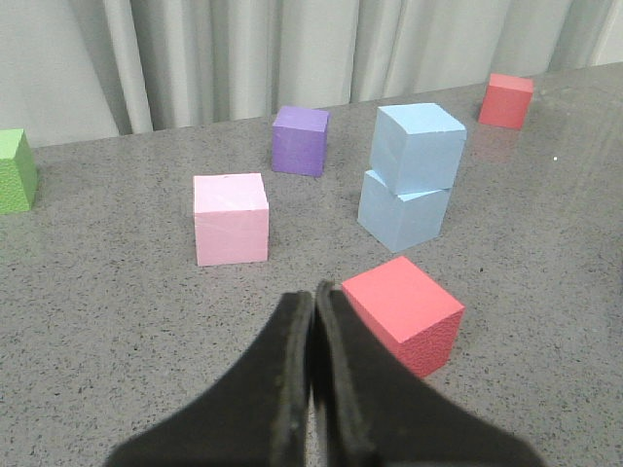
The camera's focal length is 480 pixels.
(1) A scanner reads this picture one horizontal line at a time, beginning with the top line. Which of the pink cube at (230, 201) or the big purple cube at (299, 128) does it reach first?
Solution: The big purple cube.
(2) If the robot pushed the big purple cube at (299, 128) sideways toward the green cube at (18, 170), would it push to the right or left, as seen by the camera?
Solution: Left.
(3) Would light from a torch held at the pink cube at (230, 201) have to travel left or right across the picture to reach the green cube at (18, 170)?
Solution: Left.
(4) To drag a selection box from the center of the big purple cube at (299, 128) to the center of the pink cube at (230, 201) in top-origin pixel coordinates, would the y displacement be negative or positive?
Solution: Positive.
